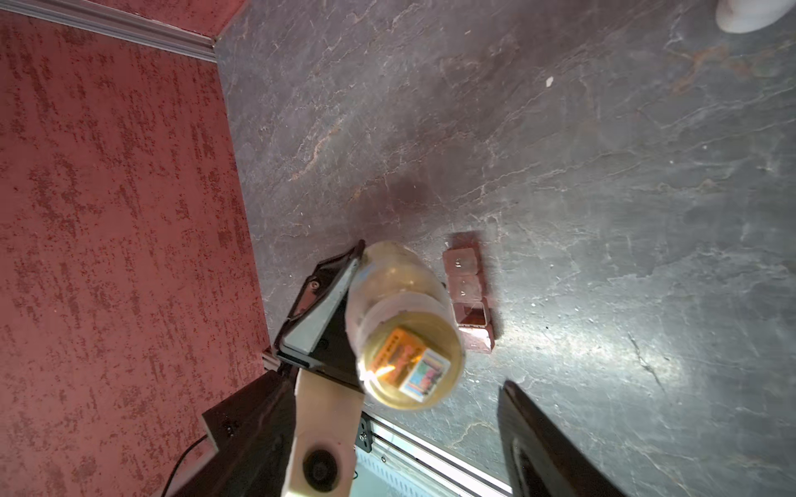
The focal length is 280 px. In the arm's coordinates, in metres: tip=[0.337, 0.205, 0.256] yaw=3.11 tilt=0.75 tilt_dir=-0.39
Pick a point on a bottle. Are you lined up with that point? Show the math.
Bottle: pixel (402, 328)
Spot straight below the gripper: (399, 392)
Offset right in the picture ≈ -0.002 m
Offset up in the picture ≈ 0.021 m
Picture right, in the arm's axes = (cos(yaw), sin(yaw)) = (cos(3.11), sin(3.11)) = (-1.000, 0.032)
Picture up, in the arm's axes = (-sin(yaw), cos(yaw)) = (-0.032, -1.000)
Move = offset right × picture right + offset up × picture up = -0.002 × (-1.000, 0.032) + 0.021 × (-0.032, -1.000) = (0.001, -0.021) m
Target = tip + move = (0.337, 0.205) + (0.001, -0.021) = (0.338, 0.184) m
Distance to move = √(0.001² + (-0.021)²) = 0.021 m
Lined up (within 0.02 m)? 0.021 ≥ 0.02, so no
